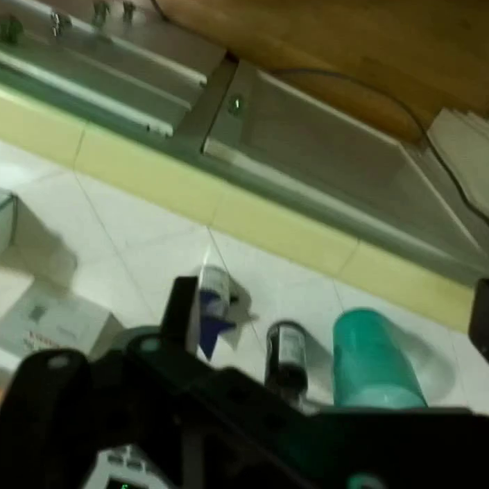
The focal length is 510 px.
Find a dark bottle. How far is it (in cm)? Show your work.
Pixel: (287, 337)
Endpoints: (266, 362), (305, 362)
Size in the image = 305 - 266 = 39 px
Actual size ~ 5.5 cm
Depth = focal length * actual size / size in the image = 510 * 5.5 / 39 = 71.9 cm
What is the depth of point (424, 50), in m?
1.750
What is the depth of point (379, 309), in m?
0.768
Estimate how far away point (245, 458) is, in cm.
8.1
